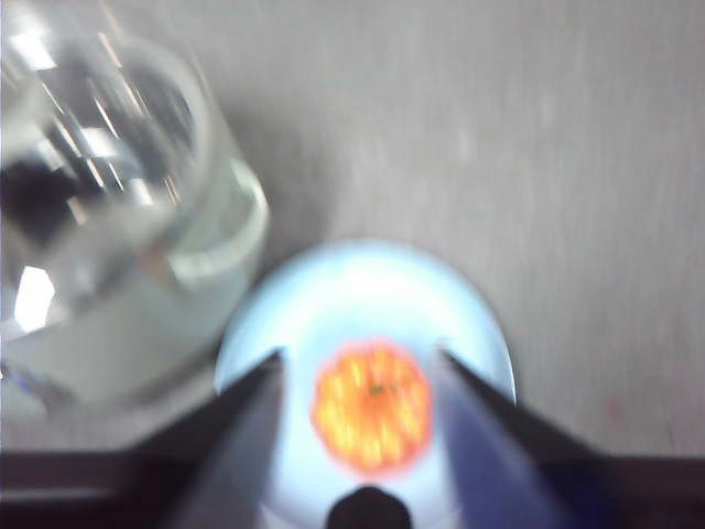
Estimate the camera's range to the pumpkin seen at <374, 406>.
The pumpkin seen at <374, 406> appears at a camera distance of 293 millimetres.
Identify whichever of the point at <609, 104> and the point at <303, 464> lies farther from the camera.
Out of the point at <609, 104> and the point at <303, 464>, the one further from the camera is the point at <609, 104>.
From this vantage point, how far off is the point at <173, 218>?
The distance between the lens and the point at <173, 218> is 269 millimetres.
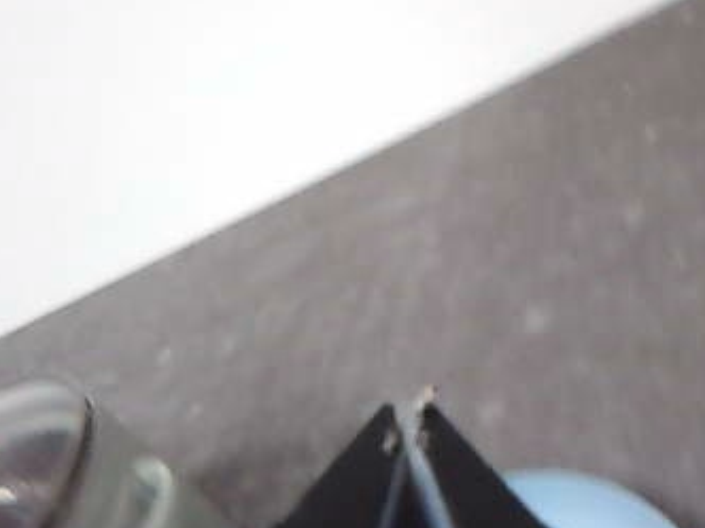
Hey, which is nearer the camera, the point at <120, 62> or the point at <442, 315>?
Between the point at <442, 315> and the point at <120, 62>, the nearer to the camera turns out to be the point at <442, 315>.
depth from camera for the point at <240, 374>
The distance from the camera to the point at <240, 374> comes out to 687 millimetres.
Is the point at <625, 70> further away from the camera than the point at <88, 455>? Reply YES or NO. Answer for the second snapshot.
YES
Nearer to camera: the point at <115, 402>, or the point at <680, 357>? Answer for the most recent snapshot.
Depth-wise, of the point at <115, 402> and the point at <680, 357>, the nearer is the point at <680, 357>.
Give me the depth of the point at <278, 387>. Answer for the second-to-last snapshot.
The distance from the camera to the point at <278, 387> is 113 millimetres.
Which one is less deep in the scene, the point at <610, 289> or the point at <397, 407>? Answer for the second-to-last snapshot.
Of the point at <610, 289> and the point at <397, 407>, the one in front from the camera's view is the point at <397, 407>.
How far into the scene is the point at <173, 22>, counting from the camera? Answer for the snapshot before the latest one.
The image puts the point at <173, 22> at a depth of 570 millimetres.
